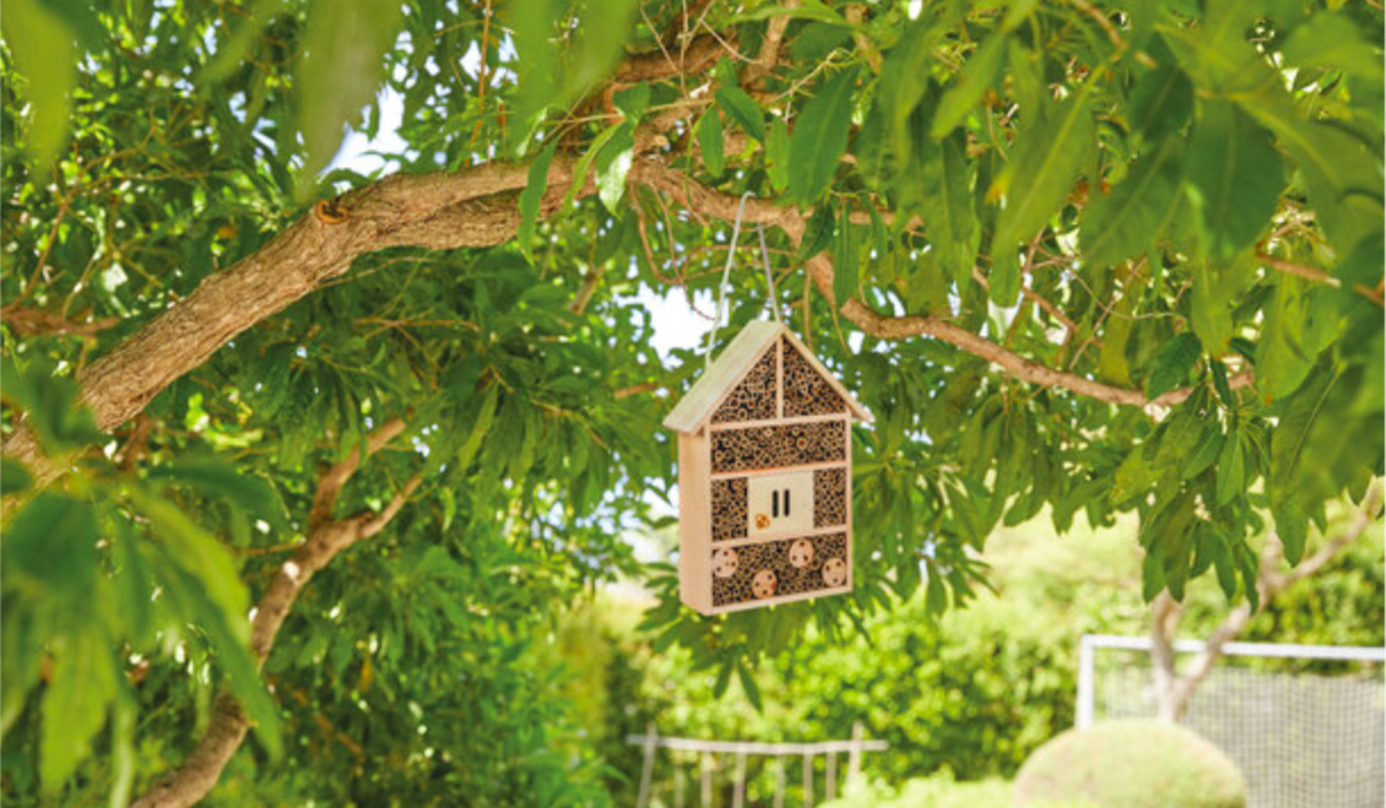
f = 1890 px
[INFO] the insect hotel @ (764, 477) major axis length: 0.4 metres
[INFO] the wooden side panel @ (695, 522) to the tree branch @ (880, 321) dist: 0.5 metres
